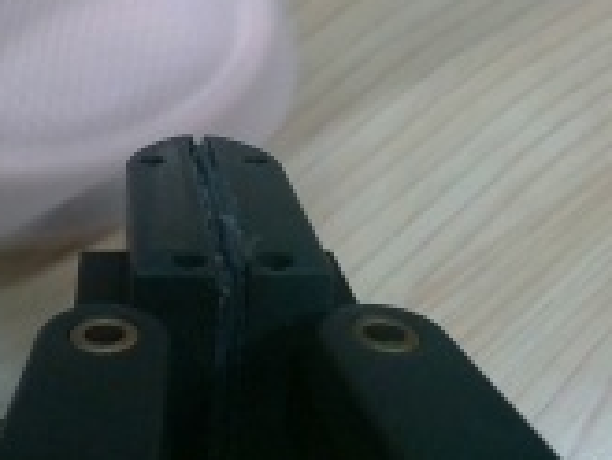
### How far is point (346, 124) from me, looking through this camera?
about 181 millimetres

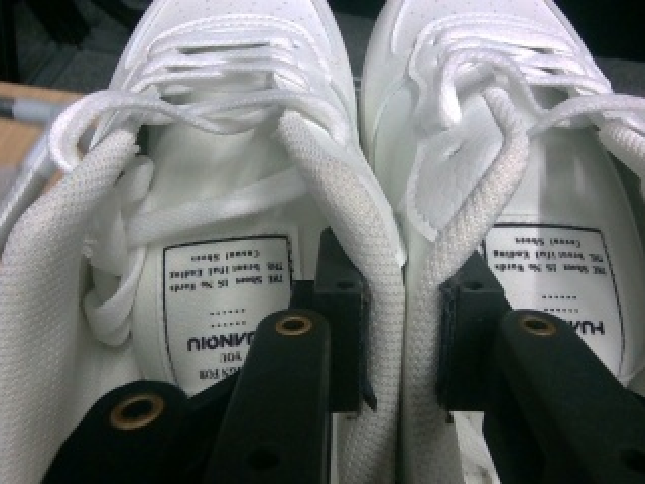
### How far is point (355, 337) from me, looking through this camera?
about 82 millimetres

